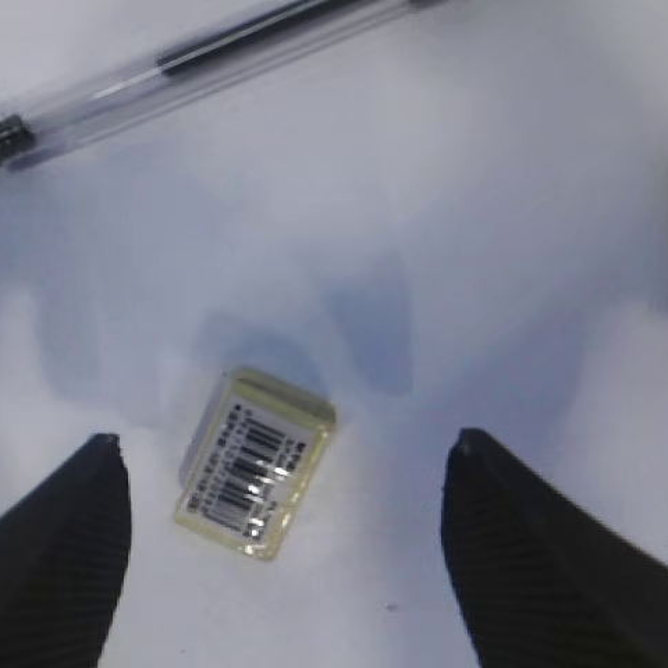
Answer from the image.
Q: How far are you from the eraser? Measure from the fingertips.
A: 10 mm.
